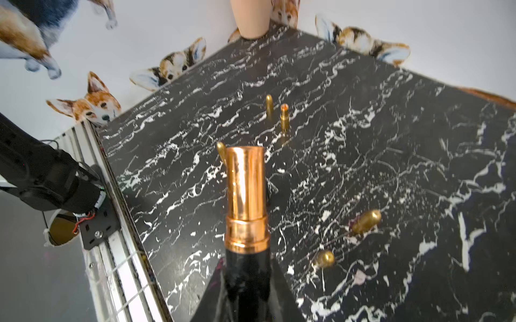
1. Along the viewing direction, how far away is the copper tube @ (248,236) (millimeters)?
About 66 mm
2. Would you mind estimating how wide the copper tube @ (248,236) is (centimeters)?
About 1.4 cm
